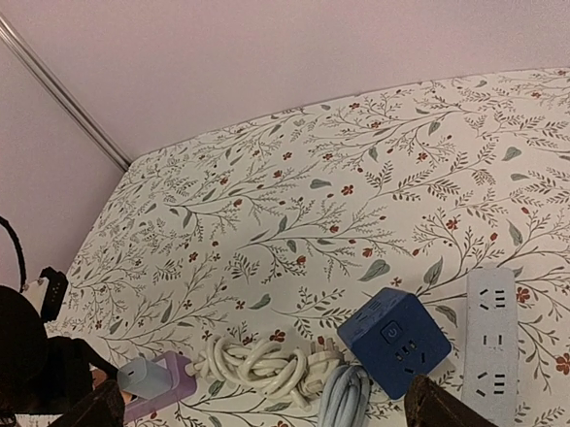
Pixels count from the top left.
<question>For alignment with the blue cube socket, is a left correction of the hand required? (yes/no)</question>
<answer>No</answer>
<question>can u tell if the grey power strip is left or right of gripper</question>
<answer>Right</answer>
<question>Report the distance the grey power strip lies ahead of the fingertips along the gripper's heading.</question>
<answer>7.0 cm</answer>
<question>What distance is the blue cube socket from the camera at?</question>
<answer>20.4 cm</answer>
